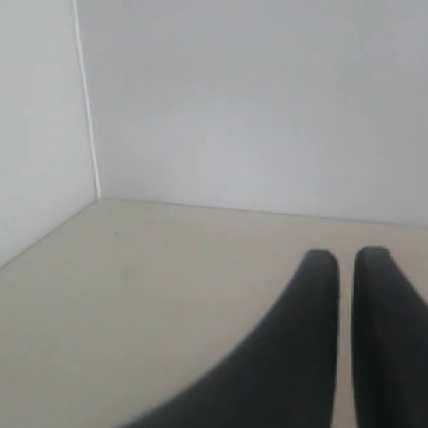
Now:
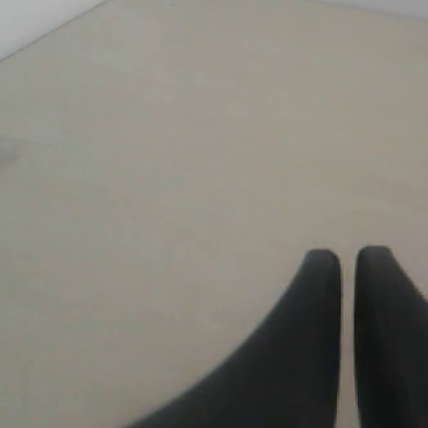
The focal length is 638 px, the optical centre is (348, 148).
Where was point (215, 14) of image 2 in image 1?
[156, 243]
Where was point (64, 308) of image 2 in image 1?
out of view
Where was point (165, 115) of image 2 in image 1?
[104, 369]
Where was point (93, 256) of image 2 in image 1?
out of view
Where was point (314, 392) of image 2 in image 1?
on the gripper
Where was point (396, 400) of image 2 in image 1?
on the gripper
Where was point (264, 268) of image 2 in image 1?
out of view
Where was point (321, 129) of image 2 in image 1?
hidden
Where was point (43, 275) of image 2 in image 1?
out of view
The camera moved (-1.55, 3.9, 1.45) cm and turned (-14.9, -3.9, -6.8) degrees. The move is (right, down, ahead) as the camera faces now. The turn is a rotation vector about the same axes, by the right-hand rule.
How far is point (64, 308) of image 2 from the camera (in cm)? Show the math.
Match in image 1: out of view, so can't triangulate
Depth by eye ≈ 33.1 cm
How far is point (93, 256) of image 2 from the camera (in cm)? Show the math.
Match in image 1: out of view, so can't triangulate
Depth by eye ≈ 36.2 cm
